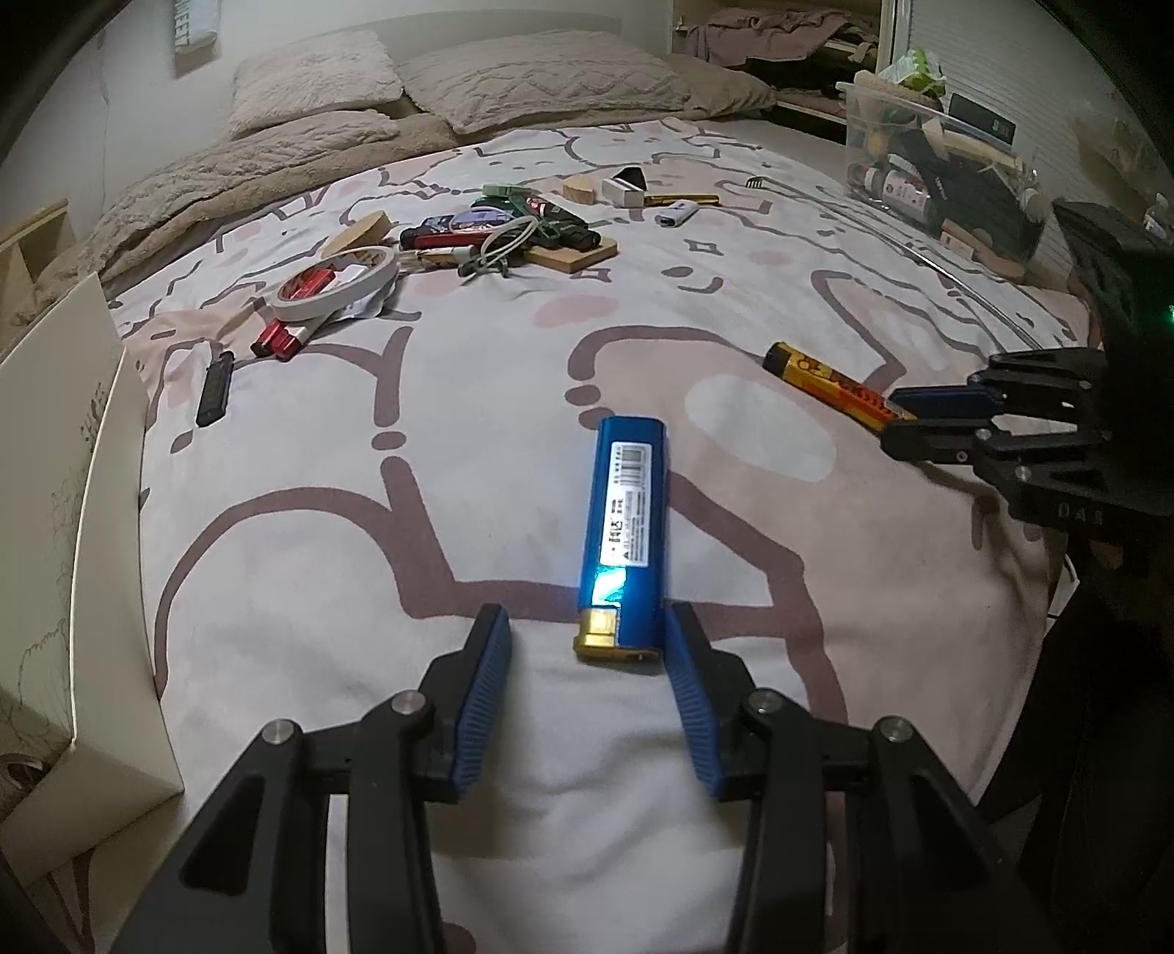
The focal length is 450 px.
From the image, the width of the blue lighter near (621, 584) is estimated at 1 inch.
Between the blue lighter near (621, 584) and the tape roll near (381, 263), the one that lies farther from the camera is the tape roll.
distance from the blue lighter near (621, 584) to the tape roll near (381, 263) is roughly 10 inches
